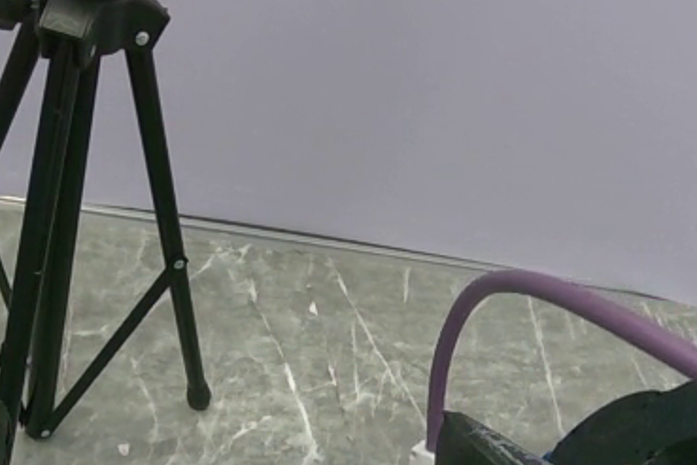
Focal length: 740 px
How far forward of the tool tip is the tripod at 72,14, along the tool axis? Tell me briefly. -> Approximately 20.9 centimeters.
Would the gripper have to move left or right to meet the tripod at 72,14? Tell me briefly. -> Hmm, left.
